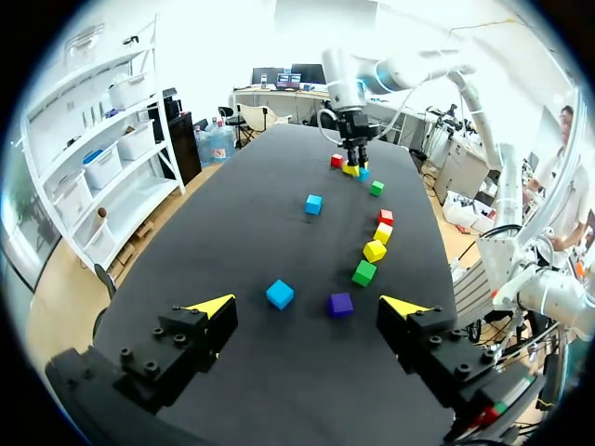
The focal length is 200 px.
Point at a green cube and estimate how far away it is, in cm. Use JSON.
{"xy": [364, 273], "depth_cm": 31.5}
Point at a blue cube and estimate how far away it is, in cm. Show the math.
Location: (280, 295)
Endpoints: (271, 285), (288, 302)
Span in pixels = sqrt((288 - 271)^2 + (302 - 285)^2) = 24 px
True span ≈ 3.5 cm
Depth = focal length * true span / span in pixels = 200 * 3.5 / 24 = 29.2 cm
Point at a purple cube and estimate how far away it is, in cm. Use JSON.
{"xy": [339, 302], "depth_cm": 27.6}
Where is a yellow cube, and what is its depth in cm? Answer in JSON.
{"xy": [375, 250], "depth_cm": 35.1}
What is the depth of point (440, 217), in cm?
172.5
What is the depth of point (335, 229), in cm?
42.0
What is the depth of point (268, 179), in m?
0.533
